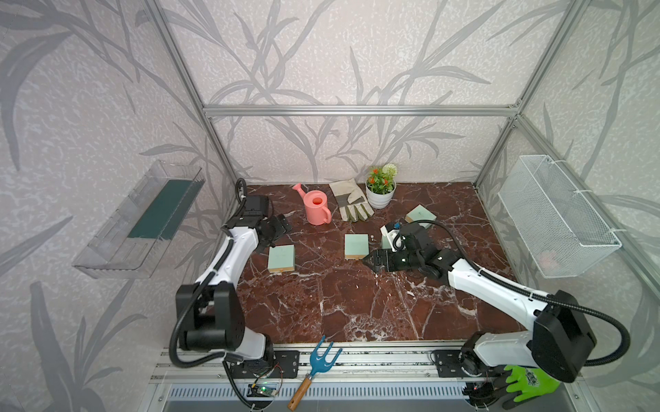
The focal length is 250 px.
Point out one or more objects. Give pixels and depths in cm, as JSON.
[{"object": "grey work gloves", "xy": [353, 205], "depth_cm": 113.9}, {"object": "potted plant white pot", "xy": [380, 184], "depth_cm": 102.3}, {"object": "blue garden fork wooden handle", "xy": [318, 364], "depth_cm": 75.6}, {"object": "pink watering can", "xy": [317, 213], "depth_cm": 102.6}]
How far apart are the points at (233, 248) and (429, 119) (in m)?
0.875
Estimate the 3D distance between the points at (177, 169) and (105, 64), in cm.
34.5
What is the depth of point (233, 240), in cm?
56.3
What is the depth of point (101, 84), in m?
0.588
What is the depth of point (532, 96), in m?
0.906
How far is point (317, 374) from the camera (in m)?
0.737
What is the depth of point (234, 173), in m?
1.198
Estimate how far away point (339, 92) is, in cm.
92.9
